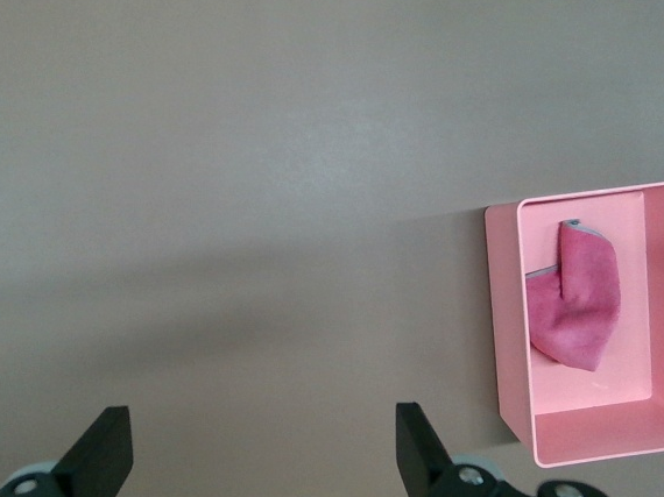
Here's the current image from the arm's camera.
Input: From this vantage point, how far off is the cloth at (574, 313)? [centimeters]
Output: About 57.9 centimeters.
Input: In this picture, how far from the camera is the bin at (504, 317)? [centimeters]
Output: It's 56.7 centimeters away.
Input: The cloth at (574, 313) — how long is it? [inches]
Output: 6.9 inches.
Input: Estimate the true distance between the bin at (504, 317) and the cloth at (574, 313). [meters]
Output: Looks like 0.098 meters.
